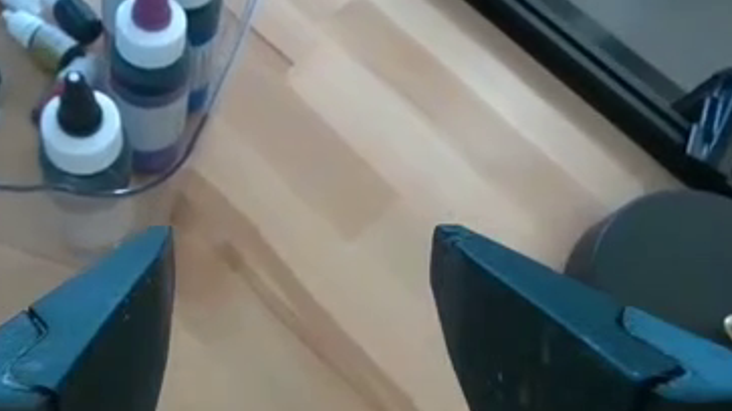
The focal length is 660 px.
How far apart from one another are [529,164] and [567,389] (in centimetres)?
32.3

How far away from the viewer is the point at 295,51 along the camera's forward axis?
0.374 meters

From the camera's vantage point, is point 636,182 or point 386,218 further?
point 636,182

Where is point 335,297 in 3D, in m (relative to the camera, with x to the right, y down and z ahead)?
(-0.016, 0.043, 0.319)

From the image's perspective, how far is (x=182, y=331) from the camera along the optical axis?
289mm

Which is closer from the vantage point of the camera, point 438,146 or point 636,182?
point 438,146

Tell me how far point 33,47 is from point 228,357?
188 millimetres

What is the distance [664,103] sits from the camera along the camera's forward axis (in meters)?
0.416

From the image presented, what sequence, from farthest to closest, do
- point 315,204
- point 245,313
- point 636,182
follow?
point 636,182 > point 315,204 > point 245,313

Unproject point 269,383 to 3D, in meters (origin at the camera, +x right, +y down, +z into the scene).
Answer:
(-0.044, 0.078, 0.293)

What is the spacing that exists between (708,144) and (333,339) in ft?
0.786

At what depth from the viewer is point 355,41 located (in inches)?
15.38

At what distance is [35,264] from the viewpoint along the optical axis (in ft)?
0.919

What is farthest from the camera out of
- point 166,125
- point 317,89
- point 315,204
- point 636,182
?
point 636,182

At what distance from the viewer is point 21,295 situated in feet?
0.896

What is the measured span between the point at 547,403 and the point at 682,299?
29.6 centimetres

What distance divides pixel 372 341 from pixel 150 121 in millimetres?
144

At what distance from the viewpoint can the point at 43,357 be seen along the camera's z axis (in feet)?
0.200

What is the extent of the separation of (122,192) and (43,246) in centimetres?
7.7

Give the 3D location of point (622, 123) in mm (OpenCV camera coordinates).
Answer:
(149, -50, 415)

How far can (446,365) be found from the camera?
0.322 meters

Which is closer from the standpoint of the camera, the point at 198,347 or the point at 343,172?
the point at 198,347

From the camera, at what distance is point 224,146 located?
1.099 feet
